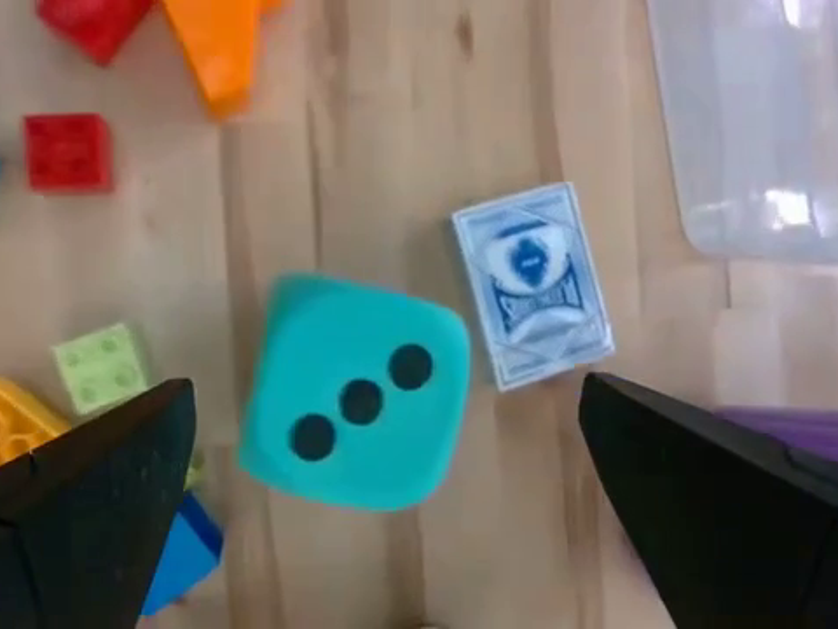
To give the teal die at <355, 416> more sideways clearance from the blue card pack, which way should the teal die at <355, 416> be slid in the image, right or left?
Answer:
left
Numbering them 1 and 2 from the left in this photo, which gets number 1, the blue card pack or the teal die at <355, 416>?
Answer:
the teal die
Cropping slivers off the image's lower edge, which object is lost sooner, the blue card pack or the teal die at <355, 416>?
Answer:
the teal die
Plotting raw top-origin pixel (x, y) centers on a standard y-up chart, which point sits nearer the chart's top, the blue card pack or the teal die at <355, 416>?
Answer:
the teal die
